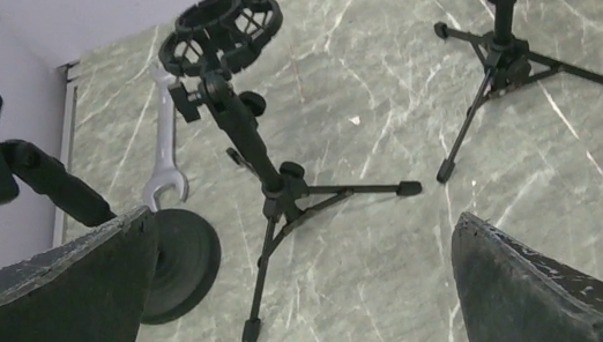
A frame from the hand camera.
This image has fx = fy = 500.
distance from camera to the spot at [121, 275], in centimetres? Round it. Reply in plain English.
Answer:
In this image, the depth of the spot at [121, 275] is roughly 12 cm.
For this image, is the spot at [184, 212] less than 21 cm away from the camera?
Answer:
no
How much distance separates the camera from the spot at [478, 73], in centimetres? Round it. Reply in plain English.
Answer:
From the viewpoint of this photo, the spot at [478, 73] is 50 cm away.
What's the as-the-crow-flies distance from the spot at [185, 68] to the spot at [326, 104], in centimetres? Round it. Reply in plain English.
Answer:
The distance separating the spot at [185, 68] and the spot at [326, 104] is roughly 21 cm.
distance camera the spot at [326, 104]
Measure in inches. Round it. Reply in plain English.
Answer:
The estimated depth of the spot at [326, 104] from the camera is 21 in.
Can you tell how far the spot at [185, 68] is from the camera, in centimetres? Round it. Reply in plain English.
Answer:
From the viewpoint of this photo, the spot at [185, 68] is 34 cm away.
